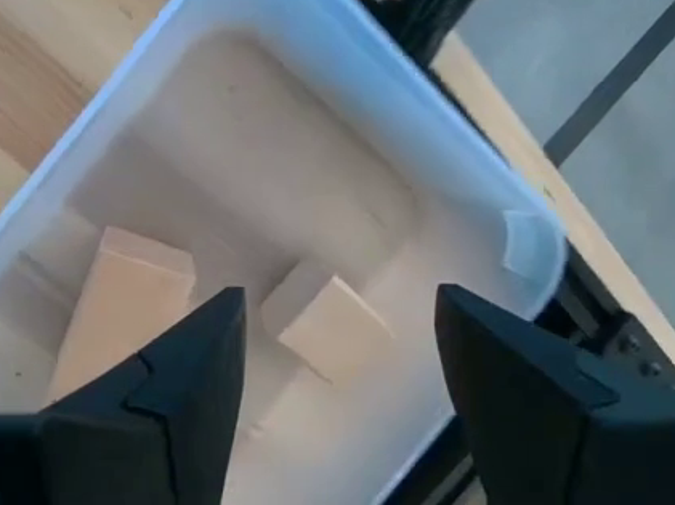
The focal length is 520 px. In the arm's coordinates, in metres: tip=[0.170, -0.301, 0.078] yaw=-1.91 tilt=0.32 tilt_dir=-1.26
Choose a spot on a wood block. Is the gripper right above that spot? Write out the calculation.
Wood block: at (321, 319)
Going straight down, the gripper lands at: (263, 228)
Offset right in the picture ~ 0.013 m
Offset up in the picture ~ -0.026 m
Picture right, in the arm's axes = (cos(yaw), sin(yaw)) = (cos(-1.91), sin(-1.91)) = (-0.333, -0.943)
Picture up, in the arm's axes = (-sin(yaw), cos(yaw)) = (0.943, -0.333)
Move = offset right * picture right + offset up * picture up = 0.013 * (-0.333, -0.943) + (-0.026) * (0.943, -0.333) = (-0.029, -0.004) m
Goal = tip + move = (0.170, -0.301) + (-0.029, -0.004) = (0.141, -0.305) m
Length of the move = sqrt((-0.029)**2 + (-0.004)**2) = 0.029 m
Lined up (within 0.02 m)? 0.029 >= 0.02, so no
